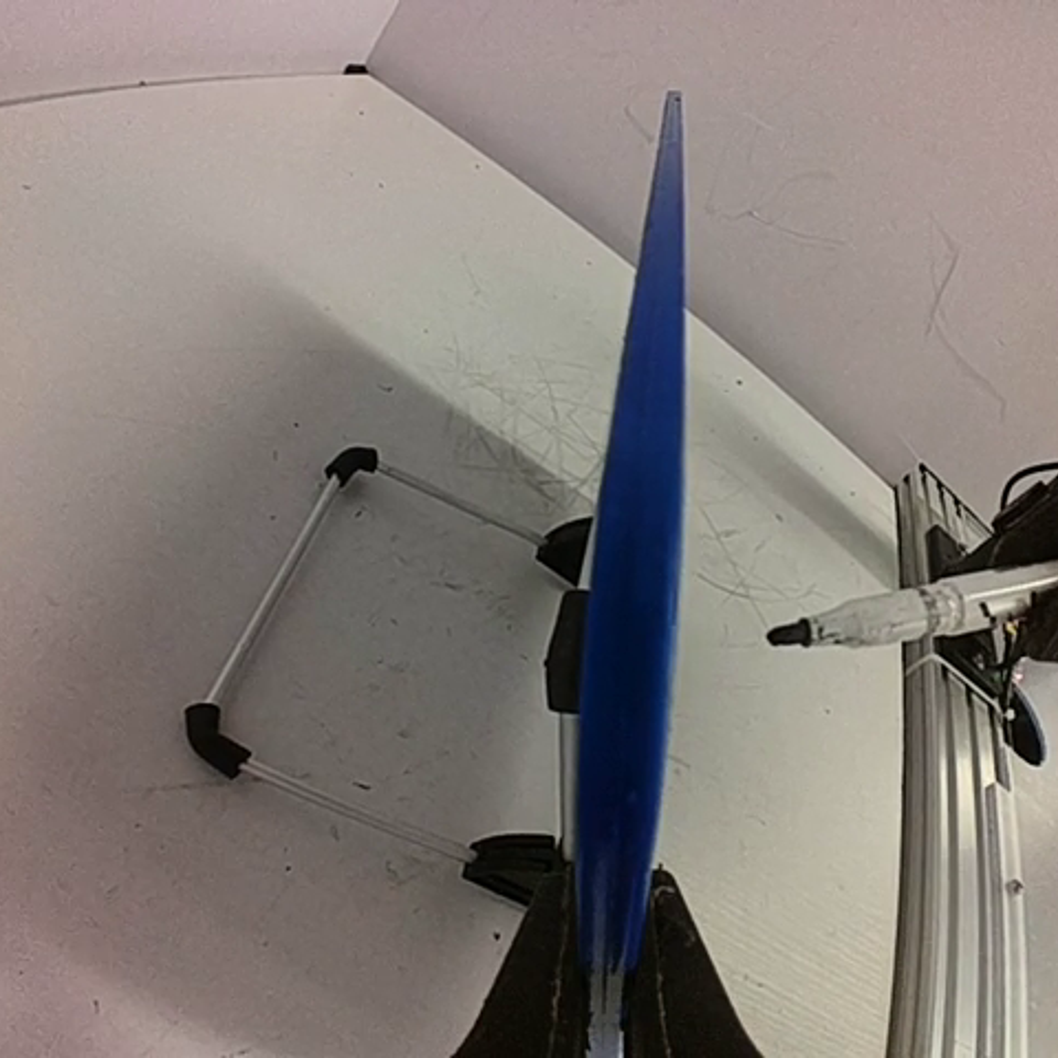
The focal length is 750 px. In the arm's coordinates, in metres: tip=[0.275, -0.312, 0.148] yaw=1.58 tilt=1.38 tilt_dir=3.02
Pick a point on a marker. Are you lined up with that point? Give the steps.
Marker: pixel (977, 600)
Spot straight below the gripper: (340, 1030)
Offset right in the picture ≈ 0.047 m
Offset up in the picture ≈ 0.045 m
Picture right, in the arm's axes = (cos(yaw), sin(yaw)) = (cos(1.58), sin(1.58)) = (-0.009, 1.000)
Picture up, in the arm's axes = (-sin(yaw), cos(yaw)) = (-1.000, -0.009)
Move = offset right * picture right + offset up * picture up = 0.047 * (-0.009, 1.000) + 0.045 * (-1.000, -0.009) = (-0.045, 0.047) m
Target = tip + move = (0.275, -0.312) + (-0.045, 0.047) = (0.230, -0.265) m
Distance to move = sqrt((-0.045)^2 + 0.047^2) = 0.065 m
Lined up (within 0.02 m)? 0.065 >= 0.02, so no
